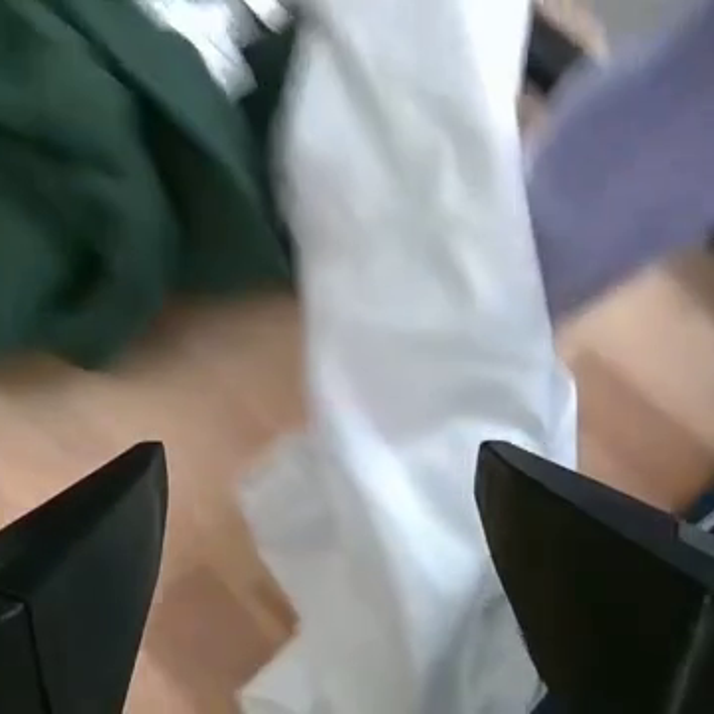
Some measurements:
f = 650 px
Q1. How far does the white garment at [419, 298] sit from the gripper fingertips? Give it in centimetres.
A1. 11 centimetres from the fingertips.

